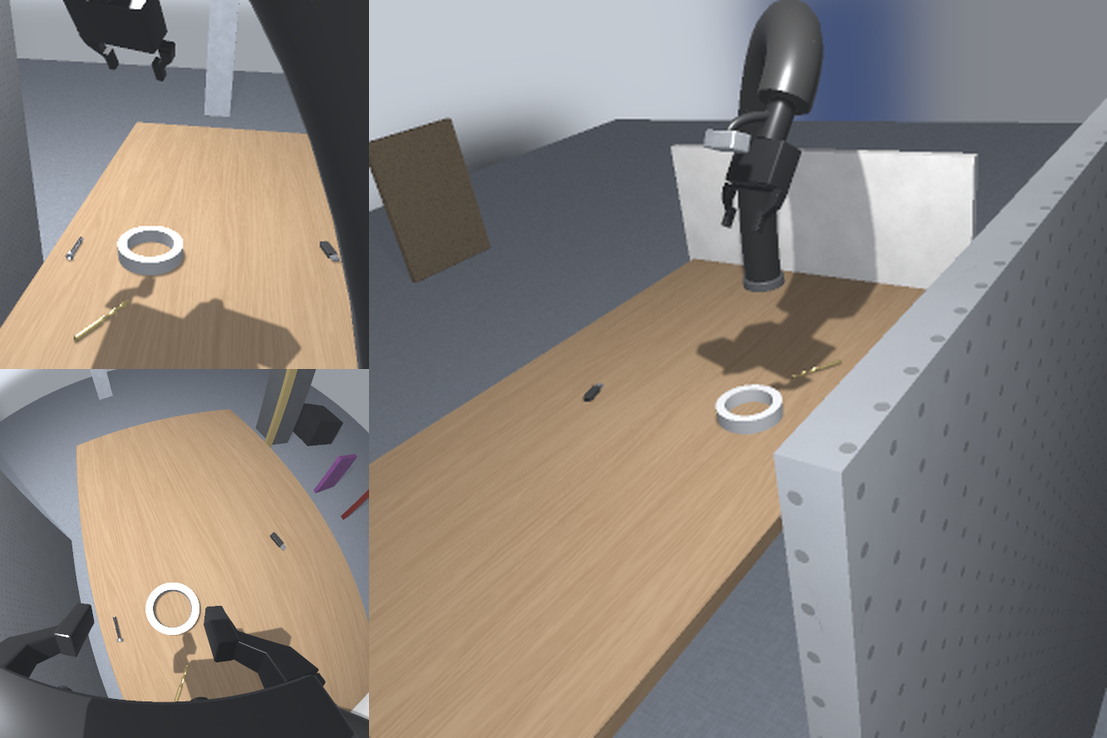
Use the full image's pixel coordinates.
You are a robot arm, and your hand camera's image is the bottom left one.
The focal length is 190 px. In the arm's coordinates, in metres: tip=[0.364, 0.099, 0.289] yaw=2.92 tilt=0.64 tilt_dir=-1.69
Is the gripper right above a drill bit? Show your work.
Drill bit: at (181, 684)
Where the gripper would land, going straight down: (170, 621)
Gap right in the picture ~ 0.023 m
Gap up in the picture ~ -0.135 m
Picture right, in the arm's axes = (cos(yaw), sin(yaw)) = (cos(2.92), sin(2.92)) = (-0.976, 0.220)
Picture up, in the arm's axes = (-sin(yaw), cos(yaw)) = (-0.220, -0.976)
Move = gap right * picture right + gap up * picture up = 0.023 * (-0.976, 0.220) + (-0.135) * (-0.220, -0.976) = (0.007, 0.137) m
Goal = tip + move = (0.364, 0.099) + (0.007, 0.137) = (0.371, 0.236) m
Length of the move = sqrt(0.007**2 + 0.137**2) = 0.137 m
Lined up (within 0.02 m)? 0.137 >= 0.02, so no
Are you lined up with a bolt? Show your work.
Bolt: at (117, 630)
Where the gripper would land, going straight down: (170, 621)
Gap right in the picture ~ -0.108 m
Gap up in the picture ~ -0.023 m
Picture right, in the arm's axes = (cos(yaw), sin(yaw)) = (cos(2.92), sin(2.92)) = (-0.976, 0.220)
Picture up, in the arm's axes = (-sin(yaw), cos(yaw)) = (-0.220, -0.976)
Move = gap right * picture right + gap up * picture up = -0.108 * (-0.976, 0.220) + (-0.023) * (-0.220, -0.976) = (0.110, -0.001) m
Goal = tip + move = (0.364, 0.099) + (0.110, -0.001) = (0.474, 0.098) m
Length of the move = sqrt(0.110**2 + (-0.001)**2) = 0.110 m
Lined up (within 0.02 m)? 0.110 >= 0.02, so no
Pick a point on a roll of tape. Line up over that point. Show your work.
Roll of tape: at (168, 588)
Where the gripper would land, going straight down: (170, 621)
Gap right in the picture ~ -0.002 m
Gap up in the picture ~ 0.064 m
Picture right, in the arm's axes = (cos(yaw), sin(yaw)) = (cos(2.92), sin(2.92)) = (-0.976, 0.220)
Picture up, in the arm's axes = (-sin(yaw), cos(yaw)) = (-0.220, -0.976)
Move = gap right * picture right + gap up * picture up = -0.002 * (-0.976, 0.220) + 0.064 * (-0.220, -0.976) = (-0.012, -0.063) m
Goal = tip + move = (0.364, 0.099) + (-0.012, -0.063) = (0.352, 0.036) m
Length of the move = sqrt((-0.012)**2 + (-0.063)**2) = 0.064 m
Lined up already (within 0.02 m)? 0.064 >= 0.02, so no
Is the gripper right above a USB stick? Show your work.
USB stick: at (278, 540)
Where the gripper would land, going straight down: (170, 621)
Gap right in the picture ~ 0.263 m
Gap up in the picture ~ 0.166 m
Picture right, in the arm's axes = (cos(yaw), sin(yaw)) = (cos(2.92), sin(2.92)) = (-0.976, 0.220)
Picture up, in the arm's axes = (-sin(yaw), cos(yaw)) = (-0.220, -0.976)
Move = gap right * picture right + gap up * picture up = 0.263 * (-0.976, 0.220) + 0.166 * (-0.220, -0.976) = (-0.293, -0.104) m
Goal = tip + move = (0.364, 0.099) + (-0.293, -0.104) = (0.071, -0.005) m
Length of the move = sqrt((-0.293)**2 + (-0.104)**2) = 0.311 m
Lined up (within 0.02 m)? 0.311 >= 0.02, so no
